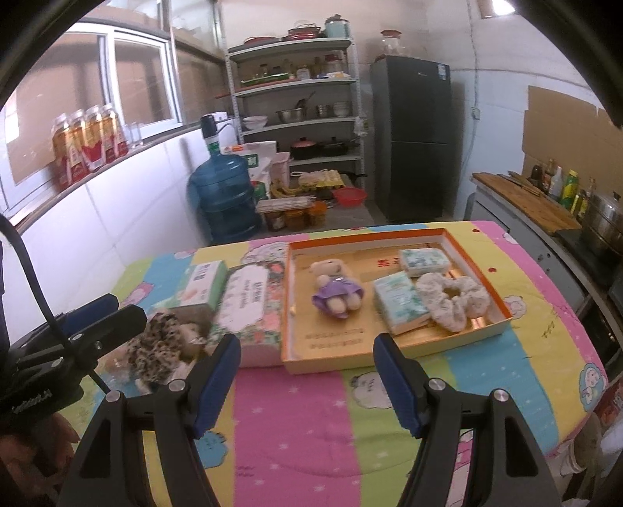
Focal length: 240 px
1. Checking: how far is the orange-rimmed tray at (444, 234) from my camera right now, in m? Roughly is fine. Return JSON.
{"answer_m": 0.40}
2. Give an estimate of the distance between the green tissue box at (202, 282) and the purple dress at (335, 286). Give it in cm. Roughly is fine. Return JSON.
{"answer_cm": 18}
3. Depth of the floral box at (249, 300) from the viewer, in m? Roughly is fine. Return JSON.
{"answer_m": 0.28}
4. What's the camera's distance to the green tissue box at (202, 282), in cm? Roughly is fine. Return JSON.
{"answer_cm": 30}
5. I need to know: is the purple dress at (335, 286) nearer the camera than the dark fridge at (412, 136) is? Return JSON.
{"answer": true}
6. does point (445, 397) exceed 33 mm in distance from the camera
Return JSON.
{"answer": true}
